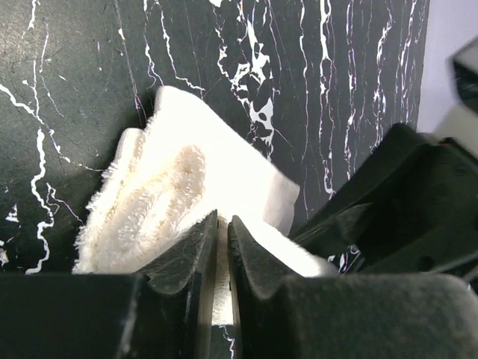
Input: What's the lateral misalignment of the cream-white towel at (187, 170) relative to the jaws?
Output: 1.6 centimeters to the left.
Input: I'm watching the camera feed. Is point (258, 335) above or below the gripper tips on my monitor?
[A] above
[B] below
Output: [B] below
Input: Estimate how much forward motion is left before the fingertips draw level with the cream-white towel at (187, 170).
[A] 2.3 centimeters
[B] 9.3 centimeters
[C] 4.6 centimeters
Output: [A] 2.3 centimeters
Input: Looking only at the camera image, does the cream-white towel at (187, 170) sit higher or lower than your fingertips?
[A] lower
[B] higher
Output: [B] higher
